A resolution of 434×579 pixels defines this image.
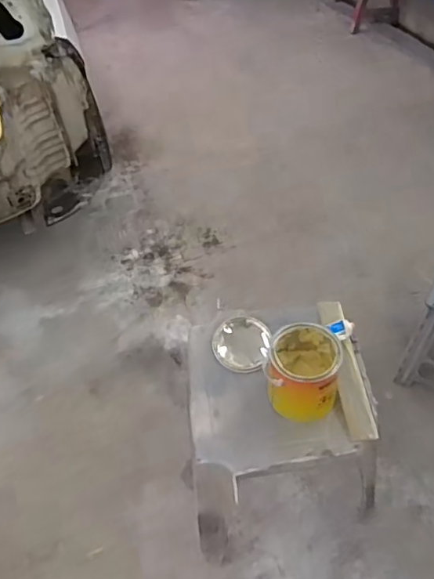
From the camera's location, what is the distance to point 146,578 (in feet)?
5.03

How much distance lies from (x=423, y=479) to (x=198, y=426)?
829mm

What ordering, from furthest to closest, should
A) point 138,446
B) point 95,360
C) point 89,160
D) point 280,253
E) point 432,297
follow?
point 280,253
point 89,160
point 95,360
point 138,446
point 432,297

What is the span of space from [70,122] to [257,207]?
0.90 metres

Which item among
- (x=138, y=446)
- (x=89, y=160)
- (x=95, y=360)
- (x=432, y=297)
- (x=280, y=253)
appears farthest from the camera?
(x=280, y=253)

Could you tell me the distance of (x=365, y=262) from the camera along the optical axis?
217.0 cm

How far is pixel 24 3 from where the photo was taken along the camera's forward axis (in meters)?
1.54

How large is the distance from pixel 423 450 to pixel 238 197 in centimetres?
127.1

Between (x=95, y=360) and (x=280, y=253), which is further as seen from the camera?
(x=280, y=253)

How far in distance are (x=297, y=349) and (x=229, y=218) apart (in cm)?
116.4

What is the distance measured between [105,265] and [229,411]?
45.26 inches

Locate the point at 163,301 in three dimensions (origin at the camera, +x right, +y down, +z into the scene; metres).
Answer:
(-0.203, 0.041, 2.126)

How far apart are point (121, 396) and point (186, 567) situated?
1.824ft

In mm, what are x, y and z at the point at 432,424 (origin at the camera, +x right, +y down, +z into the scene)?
(669, 416, 1711)

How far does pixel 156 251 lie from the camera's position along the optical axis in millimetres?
2308

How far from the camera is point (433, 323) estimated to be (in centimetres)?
153.6

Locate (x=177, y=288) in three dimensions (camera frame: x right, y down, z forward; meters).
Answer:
(-0.152, -0.007, 2.158)

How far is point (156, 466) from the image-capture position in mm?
1685

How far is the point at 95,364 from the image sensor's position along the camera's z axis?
1955mm

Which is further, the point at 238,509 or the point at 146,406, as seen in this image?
the point at 146,406

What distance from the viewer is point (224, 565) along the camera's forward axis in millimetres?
1520

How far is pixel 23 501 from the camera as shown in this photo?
5.427 feet

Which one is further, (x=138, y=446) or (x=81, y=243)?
(x=81, y=243)
